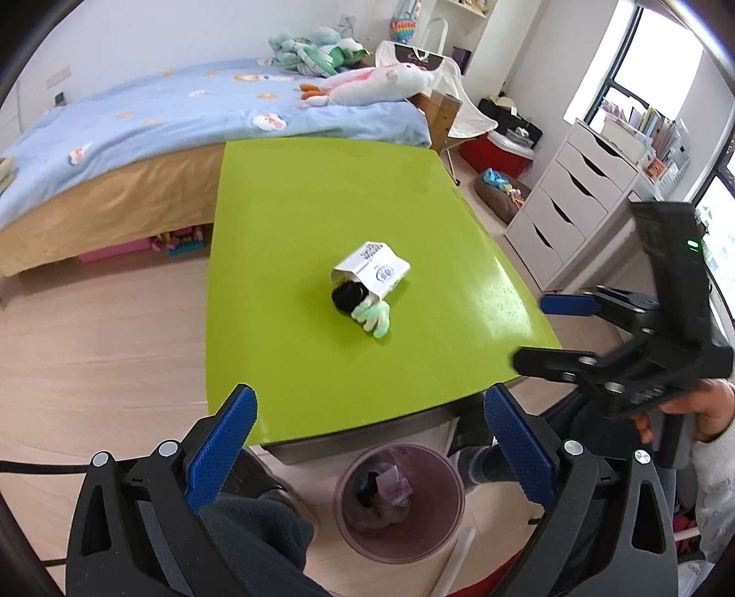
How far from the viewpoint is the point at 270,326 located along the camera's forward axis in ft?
0.906

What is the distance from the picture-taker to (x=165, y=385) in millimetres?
538

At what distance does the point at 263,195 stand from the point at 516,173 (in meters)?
1.764

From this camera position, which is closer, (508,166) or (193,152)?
(193,152)

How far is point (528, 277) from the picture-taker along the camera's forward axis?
3.580 feet

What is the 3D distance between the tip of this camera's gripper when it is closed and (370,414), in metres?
0.135

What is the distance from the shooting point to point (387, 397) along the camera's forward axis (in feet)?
0.865

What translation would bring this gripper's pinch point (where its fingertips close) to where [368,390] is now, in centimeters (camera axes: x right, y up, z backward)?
(-0.2, -4.1, -13.3)

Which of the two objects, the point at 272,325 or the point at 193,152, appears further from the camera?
the point at 193,152

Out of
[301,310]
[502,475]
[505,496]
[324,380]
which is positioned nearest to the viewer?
[324,380]

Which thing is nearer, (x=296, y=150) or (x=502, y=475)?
(x=502, y=475)

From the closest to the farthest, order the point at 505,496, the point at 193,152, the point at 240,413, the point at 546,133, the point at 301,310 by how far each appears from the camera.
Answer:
the point at 240,413 < the point at 301,310 < the point at 193,152 < the point at 505,496 < the point at 546,133

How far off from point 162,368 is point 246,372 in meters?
0.514

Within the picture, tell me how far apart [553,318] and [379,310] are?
1033 mm

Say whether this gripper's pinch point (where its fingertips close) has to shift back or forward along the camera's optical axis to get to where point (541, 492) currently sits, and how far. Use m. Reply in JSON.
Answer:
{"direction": "back", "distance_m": 0.072}

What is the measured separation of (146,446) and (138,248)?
639mm

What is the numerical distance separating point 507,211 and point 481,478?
4.098ft

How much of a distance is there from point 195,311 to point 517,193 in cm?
160.0

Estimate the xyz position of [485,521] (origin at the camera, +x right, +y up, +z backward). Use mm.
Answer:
(288, -530, -520)

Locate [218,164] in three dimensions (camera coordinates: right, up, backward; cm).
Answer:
(-34.9, 33.6, -51.6)

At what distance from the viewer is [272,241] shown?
0.341 m

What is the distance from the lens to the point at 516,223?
1135 mm

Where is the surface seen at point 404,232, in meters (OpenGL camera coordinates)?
(0.051, 0.118, -0.411)

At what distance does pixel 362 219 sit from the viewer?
1.331 feet

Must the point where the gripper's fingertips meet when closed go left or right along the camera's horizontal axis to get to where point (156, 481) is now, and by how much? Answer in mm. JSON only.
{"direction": "left", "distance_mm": 57}

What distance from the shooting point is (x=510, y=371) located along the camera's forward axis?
0.315 meters

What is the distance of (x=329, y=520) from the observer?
0.470m
